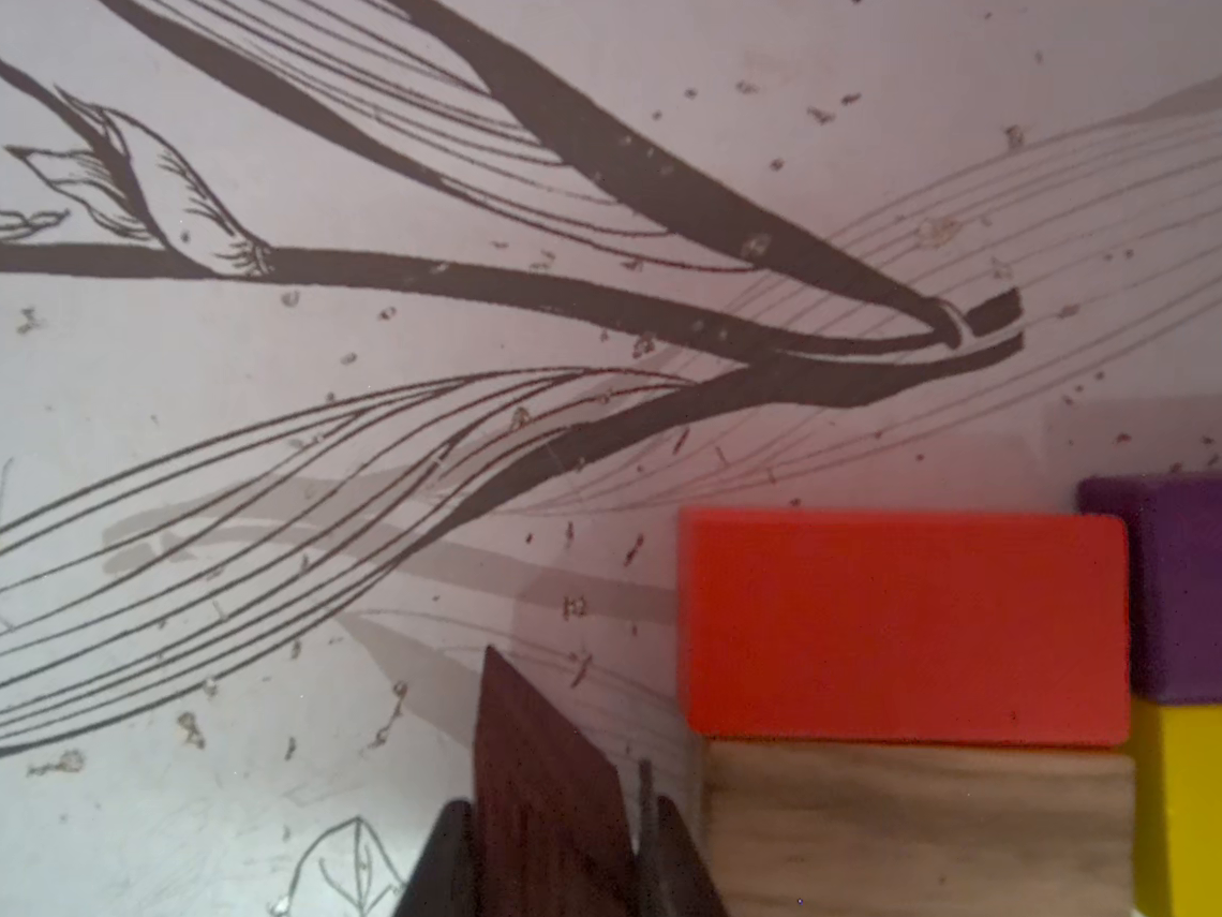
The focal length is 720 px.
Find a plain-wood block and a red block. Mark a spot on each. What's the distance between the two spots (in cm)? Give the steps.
Plain-wood block: pixel (891, 857), depth ≈ 10.1 cm
Red block: pixel (863, 624), depth ≈ 10.1 cm
Offset in the image plane ≈ 3.1 cm
Depth offset = 10.1 - 10.1 = 0.0 cm
Total distance = √(offset in the image plane² + depth offset²) = √(3.1² + 0.0²) = 3.1 cm
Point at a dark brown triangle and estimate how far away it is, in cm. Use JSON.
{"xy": [548, 799], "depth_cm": 8.7}
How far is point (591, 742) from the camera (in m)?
0.116
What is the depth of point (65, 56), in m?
0.121
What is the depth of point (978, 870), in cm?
10.1
